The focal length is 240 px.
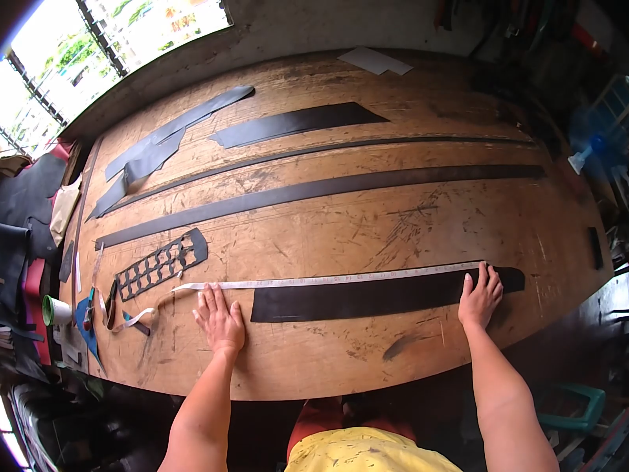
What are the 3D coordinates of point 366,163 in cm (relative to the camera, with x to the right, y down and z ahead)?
(13.8, -19.5, 61.5)

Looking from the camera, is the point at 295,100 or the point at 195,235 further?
the point at 295,100

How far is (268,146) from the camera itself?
2.167ft

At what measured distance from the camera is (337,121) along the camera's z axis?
2.191ft

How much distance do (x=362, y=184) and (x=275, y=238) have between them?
0.256 metres

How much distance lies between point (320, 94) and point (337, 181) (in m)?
0.352

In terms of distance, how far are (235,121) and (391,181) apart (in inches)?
20.96

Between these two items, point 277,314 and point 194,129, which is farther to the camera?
point 194,129

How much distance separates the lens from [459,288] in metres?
0.481

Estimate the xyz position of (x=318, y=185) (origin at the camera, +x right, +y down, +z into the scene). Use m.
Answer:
(0.011, -0.129, 0.609)

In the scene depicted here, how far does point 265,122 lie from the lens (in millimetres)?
697

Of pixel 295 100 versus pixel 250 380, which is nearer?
pixel 250 380

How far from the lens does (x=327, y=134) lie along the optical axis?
65.4 centimetres

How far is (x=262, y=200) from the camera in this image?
0.607 m

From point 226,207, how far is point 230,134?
10.61 inches

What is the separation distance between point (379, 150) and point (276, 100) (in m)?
0.397

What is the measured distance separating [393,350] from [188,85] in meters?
1.246

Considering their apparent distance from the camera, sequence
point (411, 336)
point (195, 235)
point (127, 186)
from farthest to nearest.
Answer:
point (127, 186)
point (195, 235)
point (411, 336)

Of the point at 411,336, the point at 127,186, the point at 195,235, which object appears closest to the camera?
the point at 411,336

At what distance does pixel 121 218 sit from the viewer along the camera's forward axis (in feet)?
2.142

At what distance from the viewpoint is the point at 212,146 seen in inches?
27.05

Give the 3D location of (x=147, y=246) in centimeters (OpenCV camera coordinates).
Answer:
(-49.7, 2.4, 59.6)

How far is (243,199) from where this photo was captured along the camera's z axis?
611 millimetres
